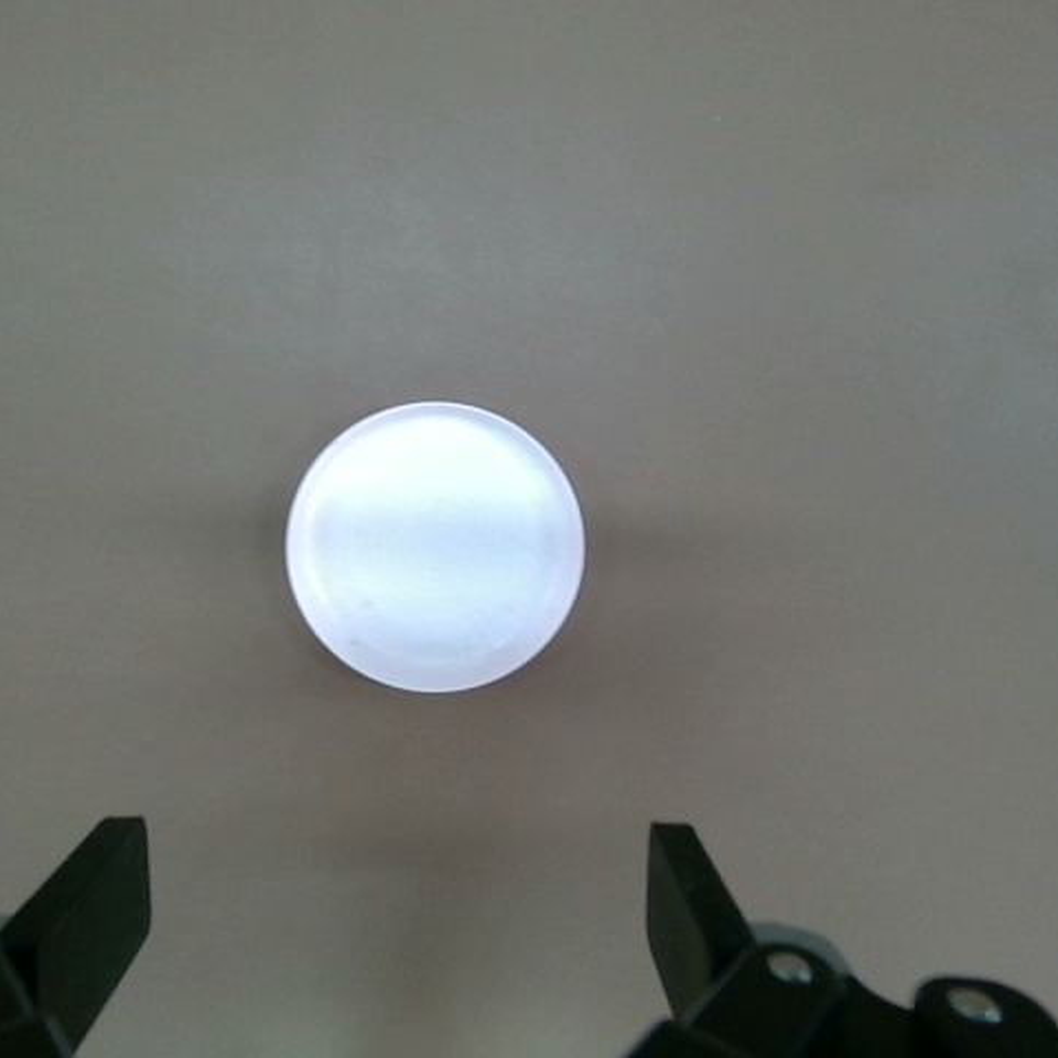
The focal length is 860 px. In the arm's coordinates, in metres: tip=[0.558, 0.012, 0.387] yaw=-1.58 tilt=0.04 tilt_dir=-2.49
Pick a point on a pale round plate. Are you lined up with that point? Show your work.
Pale round plate: pixel (435, 543)
Where the gripper would land: (422, 534)
Gap right in the picture ≈ 0.008 m
Gap up in the picture ≈ -0.006 m
Picture right, in the arm's axes = (cos(yaw), sin(yaw)) = (cos(-1.58), sin(-1.58)) = (-0.009, -1.000)
Picture up, in the arm's axes = (-sin(yaw), cos(yaw)) = (1.000, -0.009)
Move = gap right * picture right + gap up * picture up = 0.008 * (-0.009, -1.000) + (-0.006) * (1.000, -0.009) = (-0.006, -0.008) m
New position = tip + move = (0.558, 0.012) + (-0.006, -0.008) = (0.552, 0.004) m
Length of the move = sqrt((-0.006)^2 + (-0.008)^2) = 0.010 m
Lined up (within 0.02 m)? 0.010 < 0.02, so yes
